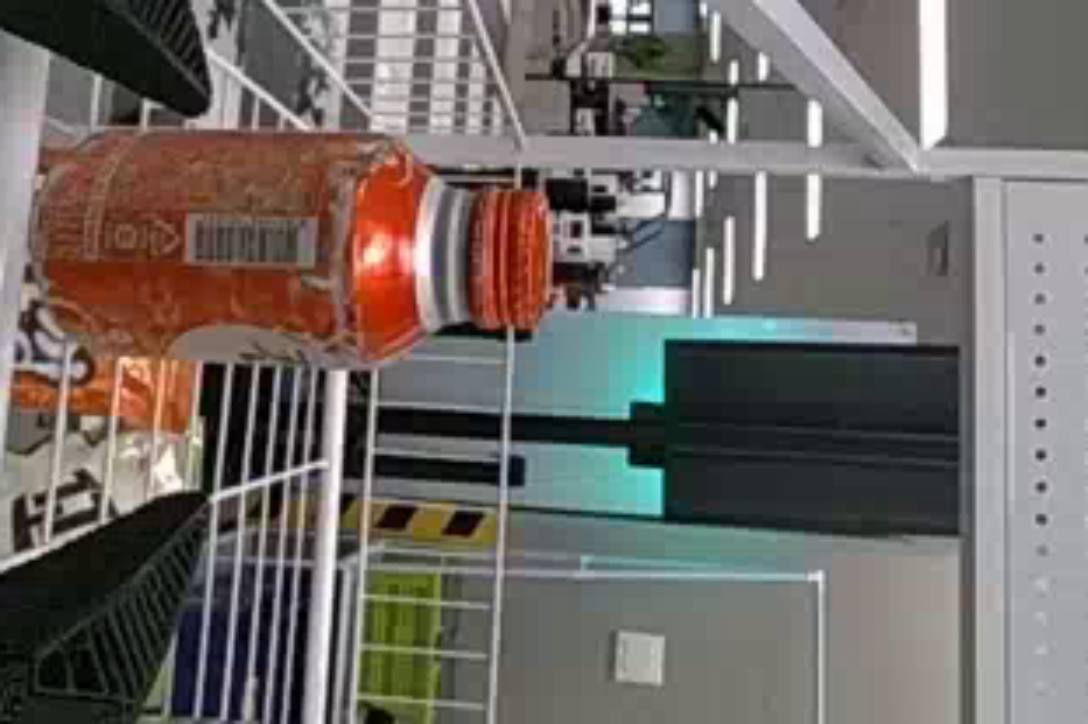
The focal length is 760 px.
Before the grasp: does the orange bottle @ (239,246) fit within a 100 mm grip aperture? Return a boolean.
true
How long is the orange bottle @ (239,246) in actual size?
132 mm
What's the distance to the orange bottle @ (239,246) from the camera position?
181 mm
